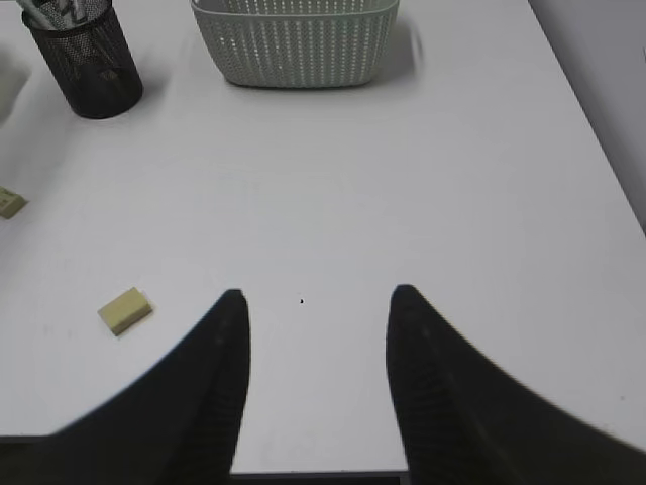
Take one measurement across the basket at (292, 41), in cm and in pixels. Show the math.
Physical span ≈ 16.9 cm
Opposite edges: (206, 44), (386, 44)
Span in pixels = 386 - 206 = 180 px
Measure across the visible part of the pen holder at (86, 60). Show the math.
Physical span ≈ 7.2 cm
Opposite edges: (47, 65), (124, 36)
Span in pixels = √((124 - 47)² + (65 - 36)²) = 82 px
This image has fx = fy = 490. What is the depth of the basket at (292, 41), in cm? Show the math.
Depth = focal length · physical span / span in pixels = 490 · 16.9 / 180 = 46.0 cm
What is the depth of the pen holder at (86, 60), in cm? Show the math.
Depth = focal length · physical span / span in pixels = 490 · 7.2 / 82 = 43.0 cm
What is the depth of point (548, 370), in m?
0.321
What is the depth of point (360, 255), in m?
0.379
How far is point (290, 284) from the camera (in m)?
0.365
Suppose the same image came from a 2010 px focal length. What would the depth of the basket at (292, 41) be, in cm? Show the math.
Depth = focal length · physical span / span in pixels = 2010 · 16.9 / 180 = 188.7 cm
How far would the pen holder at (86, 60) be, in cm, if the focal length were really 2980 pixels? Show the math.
Depth = focal length · physical span / span in pixels = 2980 · 7.2 / 82 = 261.7 cm
